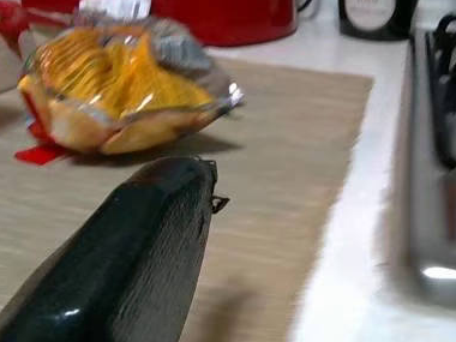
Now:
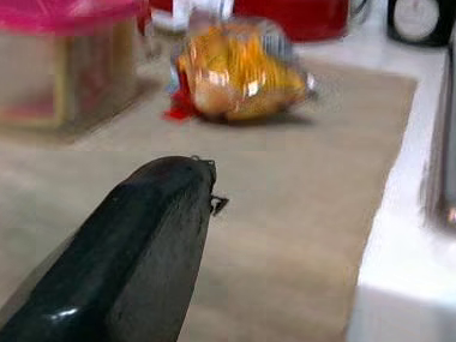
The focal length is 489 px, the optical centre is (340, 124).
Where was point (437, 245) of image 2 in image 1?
[401, 325]
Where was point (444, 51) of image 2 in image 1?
[405, 41]
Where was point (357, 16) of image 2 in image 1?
[305, 10]
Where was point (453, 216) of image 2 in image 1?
[419, 277]
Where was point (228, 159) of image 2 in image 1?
hidden
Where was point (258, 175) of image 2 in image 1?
hidden
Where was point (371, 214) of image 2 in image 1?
[299, 285]
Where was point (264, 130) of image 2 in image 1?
hidden
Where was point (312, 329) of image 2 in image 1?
out of view
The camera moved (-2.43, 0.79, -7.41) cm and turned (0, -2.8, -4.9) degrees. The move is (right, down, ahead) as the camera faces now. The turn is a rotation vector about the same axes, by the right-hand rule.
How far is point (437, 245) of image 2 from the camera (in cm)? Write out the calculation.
Same point in image 1: (401, 325)
Lens distortion: small
With the camera's turn undone = (401, 325) rotated by (0, 2.8, 4.9) degrees = (408, 332)
Shift in y = 332 - 245 = 87 px
Pixels from centre = 332 - 124 = 208 px
Depth = (focal length × move down - pixels from centre × move ahead) / shift = (489 × 0.79 - 208 × (-7.41)) / 87 = (386.31 - (-1541.28)) / 87 = 1927.59 / 87 = 22.2 cm
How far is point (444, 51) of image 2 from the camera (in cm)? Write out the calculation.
Same point in image 1: (405, 41)
Lens distortion: small
With the camera's turn undone = (405, 41) rotated by (0, 2.8, 4.9) degrees = (436, 47)
Shift in x = 436 - 444 = -8 px, too small to triangulate
Depth ≈ 61.8 cm
